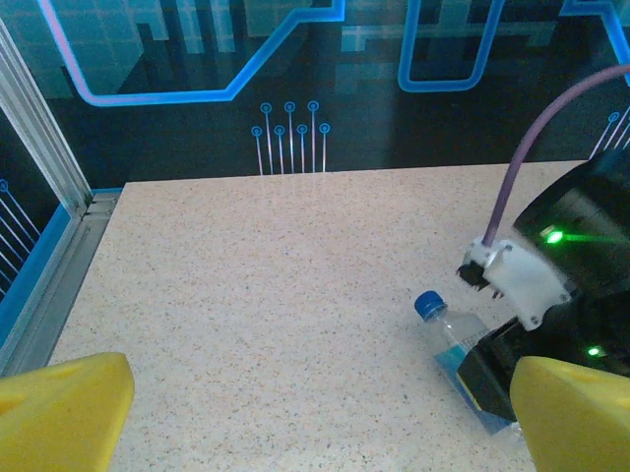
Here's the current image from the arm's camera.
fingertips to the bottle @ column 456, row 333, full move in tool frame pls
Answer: Right: 13.8 centimeters / down: 19.2 centimeters / forward: 23.5 centimeters.
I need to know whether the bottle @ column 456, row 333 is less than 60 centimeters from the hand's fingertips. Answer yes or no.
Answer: Yes.
